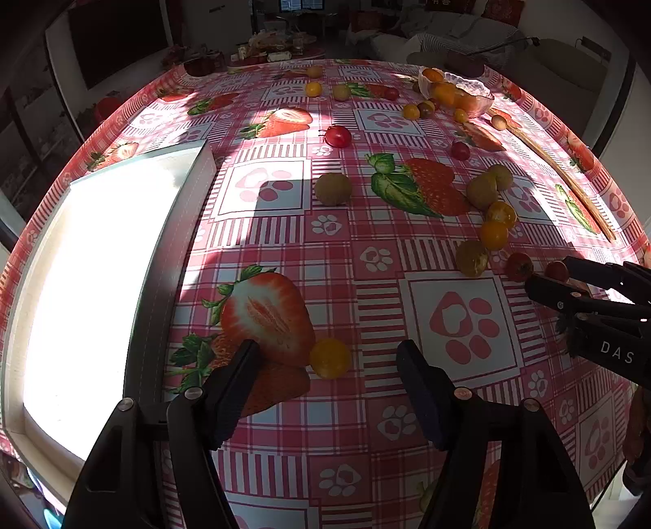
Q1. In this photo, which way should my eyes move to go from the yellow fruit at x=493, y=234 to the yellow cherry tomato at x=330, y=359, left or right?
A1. Left.

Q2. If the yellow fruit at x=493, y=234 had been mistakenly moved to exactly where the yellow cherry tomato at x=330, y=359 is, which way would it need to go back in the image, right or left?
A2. Right.

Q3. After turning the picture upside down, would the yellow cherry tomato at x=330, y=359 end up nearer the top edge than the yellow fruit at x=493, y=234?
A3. Yes.

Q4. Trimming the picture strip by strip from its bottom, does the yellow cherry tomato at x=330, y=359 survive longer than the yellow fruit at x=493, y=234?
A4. No.

